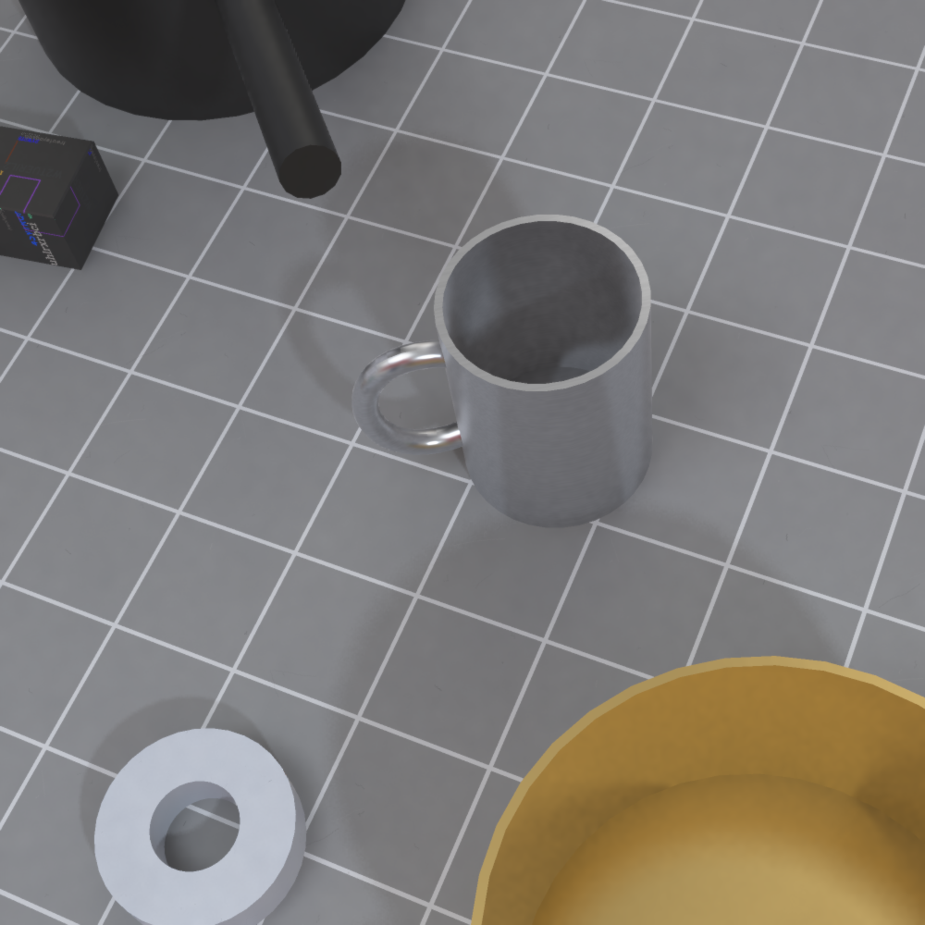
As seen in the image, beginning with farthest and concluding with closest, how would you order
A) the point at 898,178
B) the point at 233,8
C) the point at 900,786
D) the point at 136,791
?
the point at 898,178 > the point at 233,8 > the point at 136,791 > the point at 900,786

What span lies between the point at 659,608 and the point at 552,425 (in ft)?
0.298

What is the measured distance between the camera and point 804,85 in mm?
704

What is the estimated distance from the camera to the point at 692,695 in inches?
18.97

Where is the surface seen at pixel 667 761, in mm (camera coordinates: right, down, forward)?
(68, 100, 524)

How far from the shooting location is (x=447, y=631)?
589 millimetres

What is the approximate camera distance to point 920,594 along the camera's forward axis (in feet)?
1.888

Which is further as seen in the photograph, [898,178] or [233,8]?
[898,178]

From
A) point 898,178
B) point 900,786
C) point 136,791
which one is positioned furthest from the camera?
point 898,178

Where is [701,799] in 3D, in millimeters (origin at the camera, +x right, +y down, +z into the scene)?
(83, 117, 542)

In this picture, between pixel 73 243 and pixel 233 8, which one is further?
pixel 73 243

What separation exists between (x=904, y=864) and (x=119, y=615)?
302 millimetres

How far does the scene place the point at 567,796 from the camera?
0.494m

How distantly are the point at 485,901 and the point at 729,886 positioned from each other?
0.120 metres

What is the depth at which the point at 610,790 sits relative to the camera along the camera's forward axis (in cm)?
52.0

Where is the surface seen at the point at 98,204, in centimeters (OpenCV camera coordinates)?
(-16.2, -11.5, 69.9)

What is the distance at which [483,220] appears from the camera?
26.98 inches

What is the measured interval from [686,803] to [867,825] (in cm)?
6.1

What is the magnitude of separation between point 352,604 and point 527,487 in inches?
3.22

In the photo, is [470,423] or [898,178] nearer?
[470,423]

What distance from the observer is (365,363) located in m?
0.654

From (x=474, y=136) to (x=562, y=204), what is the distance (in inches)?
2.28

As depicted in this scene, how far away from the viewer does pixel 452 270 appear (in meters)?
0.551
